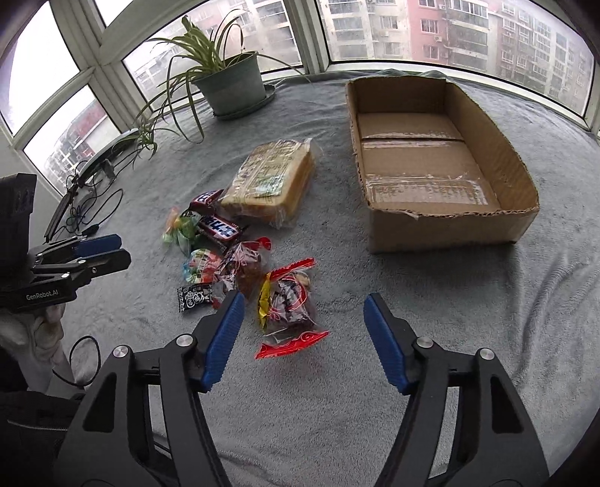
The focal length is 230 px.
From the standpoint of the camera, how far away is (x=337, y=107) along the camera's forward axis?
0.349 meters

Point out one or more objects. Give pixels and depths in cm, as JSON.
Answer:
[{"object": "small black packet", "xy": [194, 296], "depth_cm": 21.1}, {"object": "open cardboard box", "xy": [446, 224], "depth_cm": 13.9}, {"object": "wrapped bread loaf", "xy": [272, 184], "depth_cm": 23.1}, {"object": "potted spider plant", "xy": [232, 82], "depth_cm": 35.4}]

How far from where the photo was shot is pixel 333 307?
18.3 cm

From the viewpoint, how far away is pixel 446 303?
158mm

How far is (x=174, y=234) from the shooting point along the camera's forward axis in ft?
0.897

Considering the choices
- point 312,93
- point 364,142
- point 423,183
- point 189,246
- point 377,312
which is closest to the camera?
point 377,312

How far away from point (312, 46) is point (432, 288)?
526 mm

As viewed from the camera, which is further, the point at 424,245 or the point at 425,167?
the point at 425,167

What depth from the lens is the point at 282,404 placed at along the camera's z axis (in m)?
0.147

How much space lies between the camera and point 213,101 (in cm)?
39.1

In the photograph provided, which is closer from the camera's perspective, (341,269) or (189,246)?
(341,269)

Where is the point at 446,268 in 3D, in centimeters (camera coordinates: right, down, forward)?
(12.8, 2.8, 17.3)

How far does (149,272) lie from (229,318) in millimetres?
236

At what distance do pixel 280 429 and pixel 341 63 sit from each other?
66.1 cm

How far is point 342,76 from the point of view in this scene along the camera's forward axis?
427 millimetres

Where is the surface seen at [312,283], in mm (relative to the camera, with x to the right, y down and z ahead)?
(10, 40, 200)

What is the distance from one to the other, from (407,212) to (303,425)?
175 mm

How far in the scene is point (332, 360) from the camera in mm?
160
